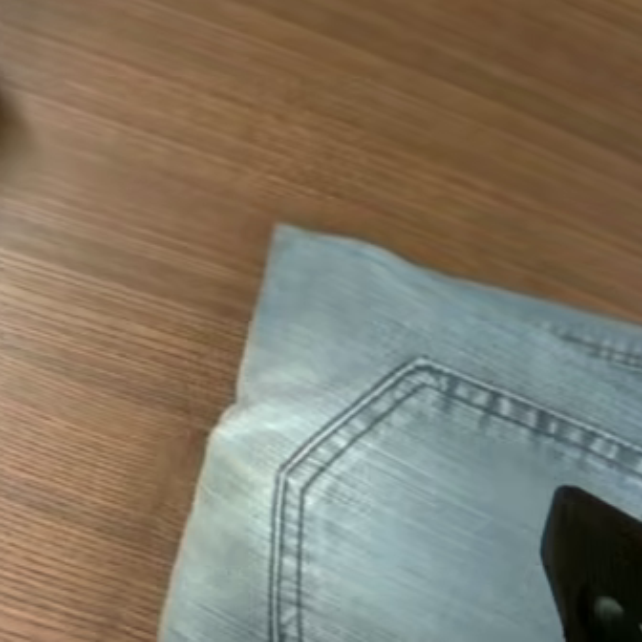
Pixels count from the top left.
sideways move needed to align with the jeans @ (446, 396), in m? Seen from the wrist camera, the jeans @ (446, 396) is offset from the fingertips by 0.083 meters to the right.
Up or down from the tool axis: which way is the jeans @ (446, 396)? In the gripper frame, the vertical direction toward the jeans @ (446, 396) is down.
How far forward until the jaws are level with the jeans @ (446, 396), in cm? The axial distance from the jaws to the jeans @ (446, 396) is 14.8 centimeters.
